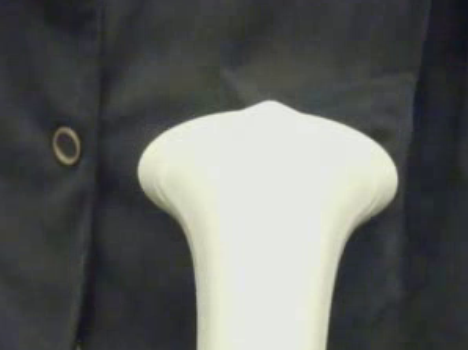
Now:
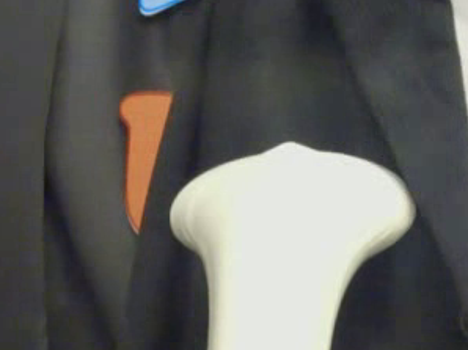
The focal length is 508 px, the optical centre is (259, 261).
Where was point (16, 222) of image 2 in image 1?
out of view
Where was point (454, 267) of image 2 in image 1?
out of view
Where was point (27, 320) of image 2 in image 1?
out of view
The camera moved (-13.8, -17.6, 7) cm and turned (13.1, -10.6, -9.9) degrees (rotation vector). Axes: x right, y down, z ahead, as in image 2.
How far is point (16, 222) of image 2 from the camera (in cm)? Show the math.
In image 1: out of view, so can't triangulate
Depth by eye ≈ 79.3 cm
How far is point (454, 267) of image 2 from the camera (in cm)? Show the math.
In image 1: out of view, so can't triangulate
Depth by eye ≈ 20.7 cm
